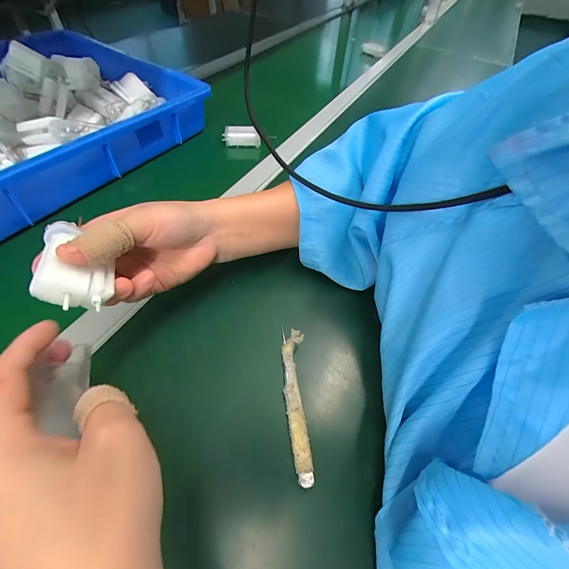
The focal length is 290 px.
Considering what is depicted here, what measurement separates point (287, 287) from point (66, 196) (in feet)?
1.006

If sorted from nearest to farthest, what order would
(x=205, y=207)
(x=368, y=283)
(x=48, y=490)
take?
(x=48, y=490)
(x=205, y=207)
(x=368, y=283)

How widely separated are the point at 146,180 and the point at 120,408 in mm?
411

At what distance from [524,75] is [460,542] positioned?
0.258 m

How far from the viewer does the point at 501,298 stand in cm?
16.5

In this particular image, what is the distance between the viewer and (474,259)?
0.186 meters

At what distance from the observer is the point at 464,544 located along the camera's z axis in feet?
0.374

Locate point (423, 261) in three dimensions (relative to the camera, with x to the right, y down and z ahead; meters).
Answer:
(0.109, -0.018, 0.228)

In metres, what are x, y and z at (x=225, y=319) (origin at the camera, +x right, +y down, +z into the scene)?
(-0.060, 0.035, 0.297)

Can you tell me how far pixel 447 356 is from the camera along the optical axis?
7.15 inches

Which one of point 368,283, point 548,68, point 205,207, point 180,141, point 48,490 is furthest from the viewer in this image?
point 180,141

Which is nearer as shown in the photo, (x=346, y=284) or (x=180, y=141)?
(x=346, y=284)

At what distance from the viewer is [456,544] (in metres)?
0.116

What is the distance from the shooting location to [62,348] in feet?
0.581

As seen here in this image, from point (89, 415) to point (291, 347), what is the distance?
0.165 m

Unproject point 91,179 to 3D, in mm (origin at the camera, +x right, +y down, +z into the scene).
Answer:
(-255, -139, 384)

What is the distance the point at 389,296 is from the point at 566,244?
126 mm

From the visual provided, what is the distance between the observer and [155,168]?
46.9 cm

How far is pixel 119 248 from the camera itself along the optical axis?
19.2 cm

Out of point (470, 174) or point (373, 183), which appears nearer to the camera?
point (470, 174)

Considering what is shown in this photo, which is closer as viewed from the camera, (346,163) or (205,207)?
(205,207)

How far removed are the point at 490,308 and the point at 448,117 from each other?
0.149 meters

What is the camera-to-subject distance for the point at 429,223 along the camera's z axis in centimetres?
22.6
